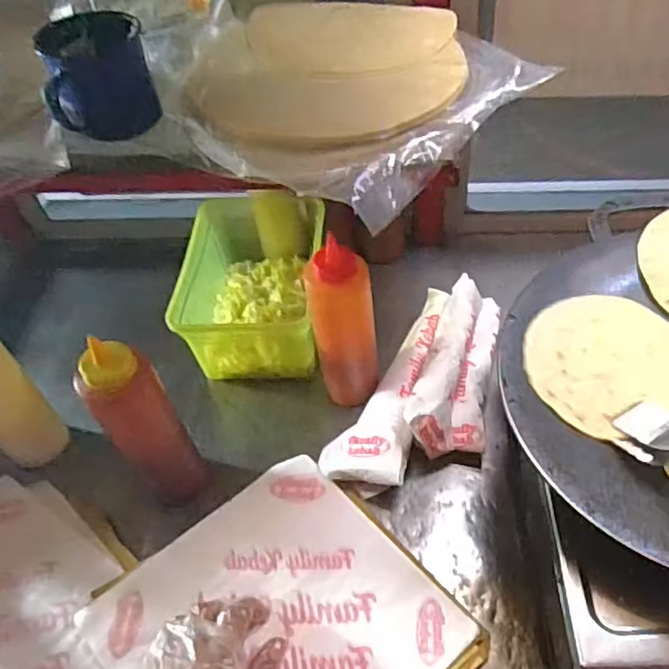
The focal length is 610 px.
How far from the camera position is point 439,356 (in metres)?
0.61

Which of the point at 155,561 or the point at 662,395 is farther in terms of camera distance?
the point at 155,561

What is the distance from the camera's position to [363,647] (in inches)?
19.66

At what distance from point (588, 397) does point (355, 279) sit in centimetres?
23.0

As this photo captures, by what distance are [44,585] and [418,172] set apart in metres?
0.49

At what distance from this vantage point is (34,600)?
565mm

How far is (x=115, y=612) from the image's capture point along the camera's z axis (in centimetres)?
55.0

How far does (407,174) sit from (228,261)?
40.8cm

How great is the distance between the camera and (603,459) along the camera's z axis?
41.9 centimetres

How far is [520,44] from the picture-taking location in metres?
0.65

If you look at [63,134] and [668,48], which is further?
[668,48]

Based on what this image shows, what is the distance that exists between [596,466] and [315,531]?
0.908 feet

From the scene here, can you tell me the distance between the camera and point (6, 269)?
2.694 ft

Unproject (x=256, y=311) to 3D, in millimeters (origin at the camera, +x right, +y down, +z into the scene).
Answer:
(-88, -24, 731)

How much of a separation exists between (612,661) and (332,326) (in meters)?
0.35

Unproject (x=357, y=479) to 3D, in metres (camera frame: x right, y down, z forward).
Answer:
(0.024, 0.141, 0.586)

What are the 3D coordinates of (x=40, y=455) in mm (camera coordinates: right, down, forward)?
(-297, 126, 655)

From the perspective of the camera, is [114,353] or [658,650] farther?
[114,353]

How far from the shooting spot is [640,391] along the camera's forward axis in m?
0.46

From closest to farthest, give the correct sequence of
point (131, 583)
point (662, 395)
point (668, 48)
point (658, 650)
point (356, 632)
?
point (658, 650) → point (662, 395) → point (356, 632) → point (131, 583) → point (668, 48)

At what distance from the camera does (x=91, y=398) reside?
0.51 m

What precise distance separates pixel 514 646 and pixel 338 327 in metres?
0.32

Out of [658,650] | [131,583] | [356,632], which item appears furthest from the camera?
[131,583]
